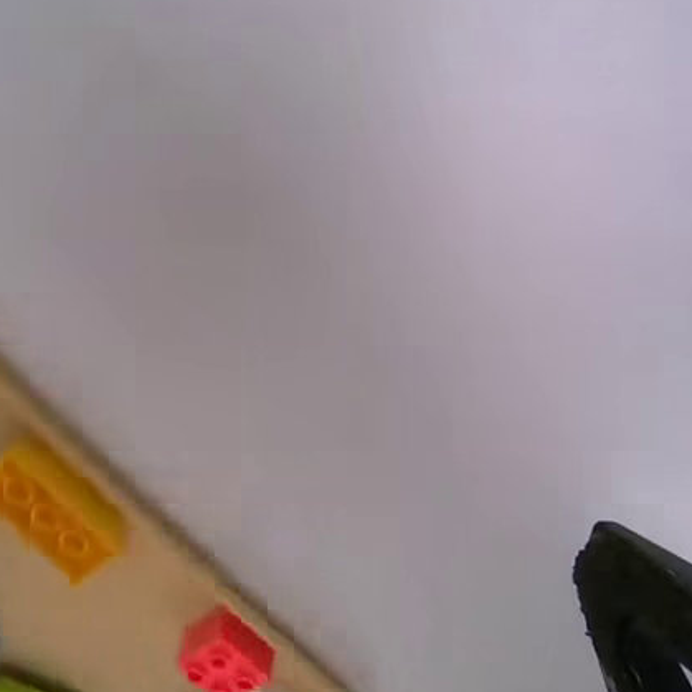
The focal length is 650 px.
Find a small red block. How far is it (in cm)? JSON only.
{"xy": [228, 656], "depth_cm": 28.3}
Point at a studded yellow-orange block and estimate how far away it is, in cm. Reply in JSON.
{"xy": [55, 509], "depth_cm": 26.7}
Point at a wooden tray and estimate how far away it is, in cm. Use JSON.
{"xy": [136, 618], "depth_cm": 31.4}
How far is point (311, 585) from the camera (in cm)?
29.0
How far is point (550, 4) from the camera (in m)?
0.189
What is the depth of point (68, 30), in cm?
21.7
